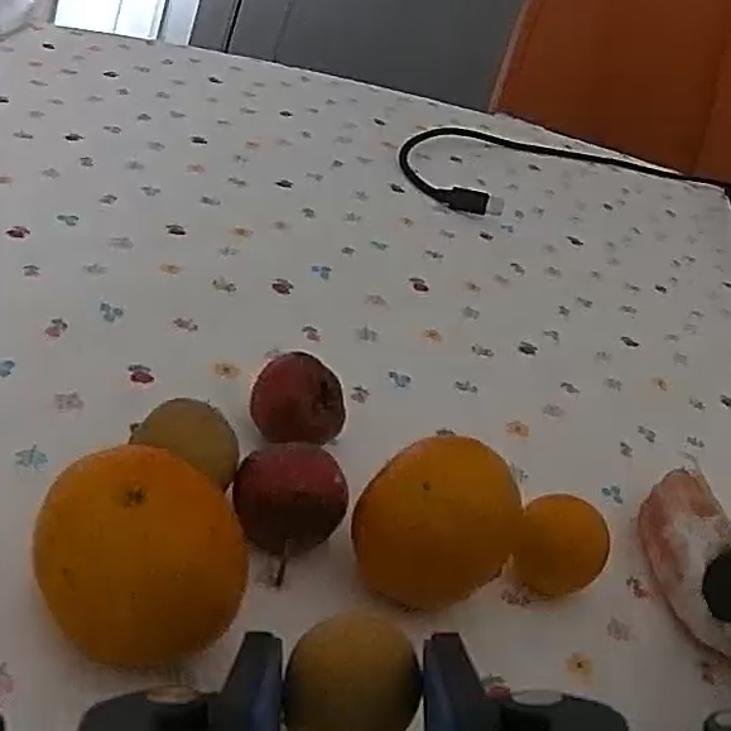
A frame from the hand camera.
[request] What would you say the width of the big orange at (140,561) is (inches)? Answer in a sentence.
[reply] To grasp the big orange at (140,561), the gripper must open about 1.5in.
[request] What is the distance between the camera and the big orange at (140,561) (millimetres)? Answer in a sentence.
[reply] The big orange at (140,561) is at a depth of 161mm.
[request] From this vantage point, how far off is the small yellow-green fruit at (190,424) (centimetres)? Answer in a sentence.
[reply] From the viewpoint of this photo, the small yellow-green fruit at (190,424) is 20.5cm away.
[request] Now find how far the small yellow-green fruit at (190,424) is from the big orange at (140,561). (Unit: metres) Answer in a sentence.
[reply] Between the big orange at (140,561) and the small yellow-green fruit at (190,424), the distance is 0.050m.
